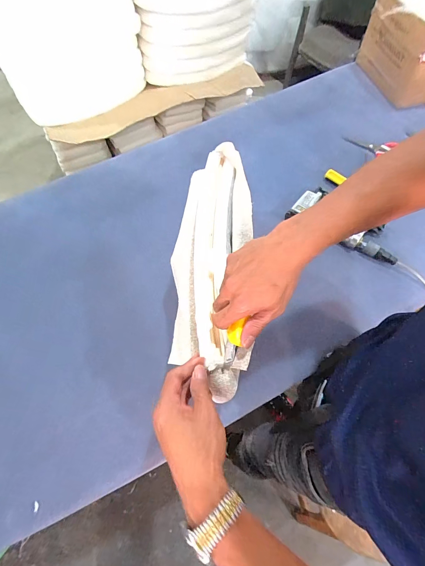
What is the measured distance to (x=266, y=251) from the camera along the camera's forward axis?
317 millimetres

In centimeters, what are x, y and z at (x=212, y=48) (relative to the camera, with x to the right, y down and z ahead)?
(-0.1, -88.0, 104.9)

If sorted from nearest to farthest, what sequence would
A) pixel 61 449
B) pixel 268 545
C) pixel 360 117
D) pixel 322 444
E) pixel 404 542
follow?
pixel 268 545
pixel 404 542
pixel 322 444
pixel 61 449
pixel 360 117

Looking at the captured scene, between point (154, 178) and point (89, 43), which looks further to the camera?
point (89, 43)

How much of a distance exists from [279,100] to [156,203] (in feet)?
1.73

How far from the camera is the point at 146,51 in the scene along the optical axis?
1060mm

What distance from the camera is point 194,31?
0.99 meters

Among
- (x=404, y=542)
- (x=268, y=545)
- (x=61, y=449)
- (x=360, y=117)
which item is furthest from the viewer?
(x=360, y=117)

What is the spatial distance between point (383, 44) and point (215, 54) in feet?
1.92

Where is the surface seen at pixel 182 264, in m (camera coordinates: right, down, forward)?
(-0.050, -0.032, 0.472)

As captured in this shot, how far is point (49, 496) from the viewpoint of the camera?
1.528ft

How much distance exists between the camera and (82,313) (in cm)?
62.0

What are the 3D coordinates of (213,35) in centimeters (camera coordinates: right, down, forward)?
(0.5, -88.9, 100.4)

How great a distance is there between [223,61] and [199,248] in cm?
107.1

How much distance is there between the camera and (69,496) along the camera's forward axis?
466 millimetres

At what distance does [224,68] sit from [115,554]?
6.204ft

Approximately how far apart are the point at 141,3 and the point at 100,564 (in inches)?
75.59

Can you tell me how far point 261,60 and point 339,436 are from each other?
2.44 m

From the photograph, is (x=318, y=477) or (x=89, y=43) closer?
(x=318, y=477)

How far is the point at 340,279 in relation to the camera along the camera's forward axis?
0.60 meters

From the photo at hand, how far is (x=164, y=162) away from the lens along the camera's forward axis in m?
0.77

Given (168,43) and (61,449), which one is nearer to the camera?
(61,449)

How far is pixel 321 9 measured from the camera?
5.173 feet
